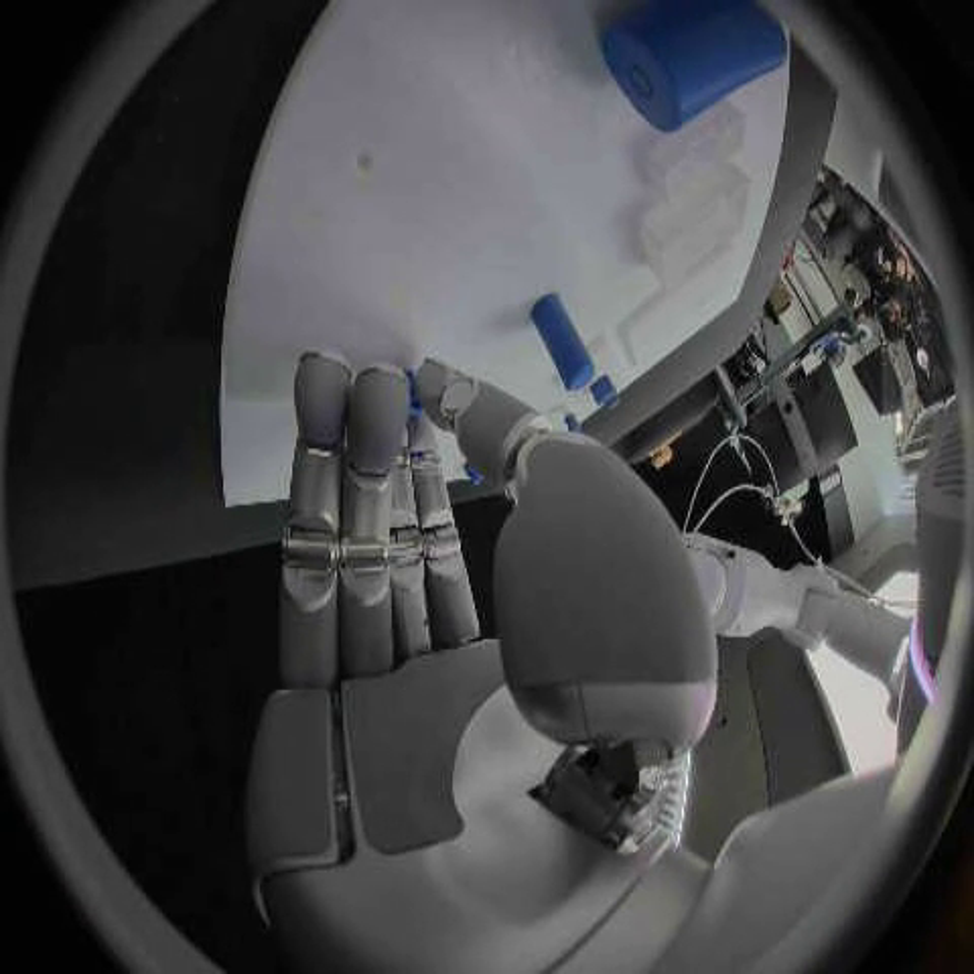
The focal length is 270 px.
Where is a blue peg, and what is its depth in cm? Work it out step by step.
Position in the image: (561, 341)
Edge pixels: (539, 296), (586, 389)
Apparent size = √((586 − 539)² + (389 − 296)²) = 104 px
Physical size ≈ 4.3 cm
Distance = focal length × physical size / apparent size = 270 × 4.3 / 104 = 11.2 cm
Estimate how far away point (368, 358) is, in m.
0.108
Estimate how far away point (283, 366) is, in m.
0.086
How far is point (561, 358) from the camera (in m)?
0.112
